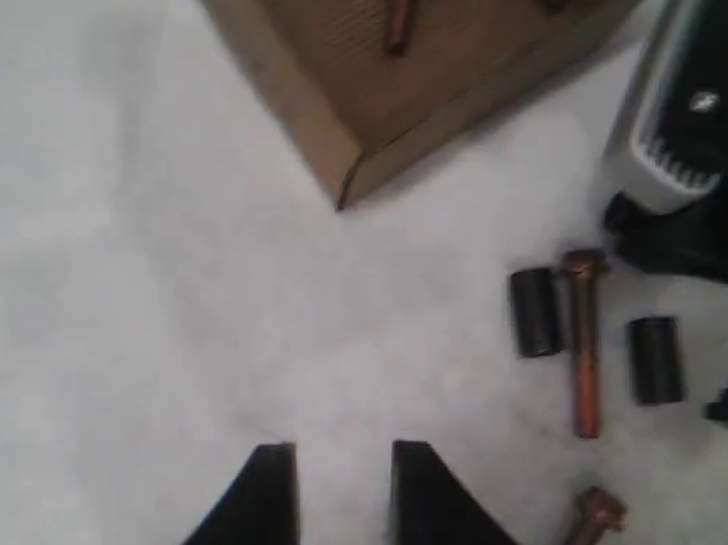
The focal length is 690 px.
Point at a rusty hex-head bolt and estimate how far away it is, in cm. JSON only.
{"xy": [583, 268], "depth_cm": 28.4}
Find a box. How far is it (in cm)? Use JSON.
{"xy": [361, 110], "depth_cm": 29.8}
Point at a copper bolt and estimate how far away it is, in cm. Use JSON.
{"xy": [603, 510], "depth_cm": 26.6}
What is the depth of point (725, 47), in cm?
16.6
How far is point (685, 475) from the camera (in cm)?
28.4
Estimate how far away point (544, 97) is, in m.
0.312
